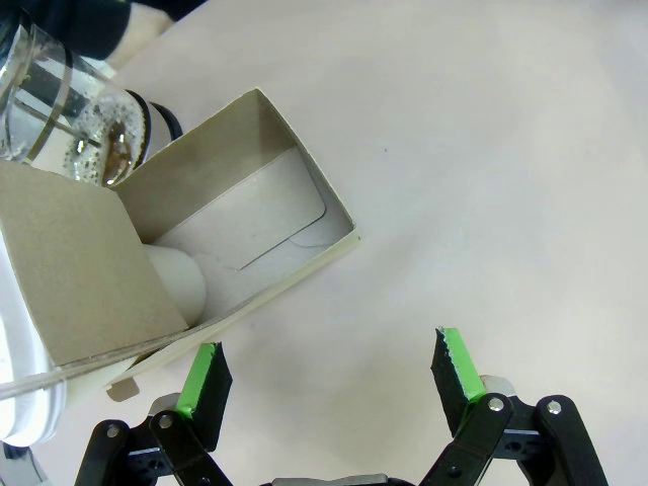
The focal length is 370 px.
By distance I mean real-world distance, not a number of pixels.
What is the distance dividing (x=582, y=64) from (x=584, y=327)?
212mm

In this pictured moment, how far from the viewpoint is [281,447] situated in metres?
0.243

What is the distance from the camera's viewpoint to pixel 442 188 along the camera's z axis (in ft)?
0.775

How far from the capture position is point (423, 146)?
0.240 metres

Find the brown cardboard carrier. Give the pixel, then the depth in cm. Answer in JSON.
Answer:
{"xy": [219, 191], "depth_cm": 25.0}

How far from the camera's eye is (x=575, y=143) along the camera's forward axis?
222 millimetres

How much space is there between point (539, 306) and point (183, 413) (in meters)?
0.228

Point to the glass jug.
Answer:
(71, 128)

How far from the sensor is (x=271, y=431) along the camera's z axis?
0.244 m

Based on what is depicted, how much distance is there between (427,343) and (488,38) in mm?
236

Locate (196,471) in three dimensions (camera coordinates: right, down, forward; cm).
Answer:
(-3.0, 5.3, 7.3)

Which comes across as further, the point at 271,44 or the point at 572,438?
the point at 271,44

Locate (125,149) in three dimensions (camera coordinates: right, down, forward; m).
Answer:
(-0.120, -0.059, 0.193)

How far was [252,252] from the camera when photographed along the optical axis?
0.253 m

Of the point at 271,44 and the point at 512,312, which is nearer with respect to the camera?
the point at 512,312

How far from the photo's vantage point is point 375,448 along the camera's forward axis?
0.233 meters

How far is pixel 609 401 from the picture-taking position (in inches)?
8.10

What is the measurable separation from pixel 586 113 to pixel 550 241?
0.111 meters

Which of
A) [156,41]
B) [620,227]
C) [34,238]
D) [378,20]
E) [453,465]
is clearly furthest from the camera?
[156,41]
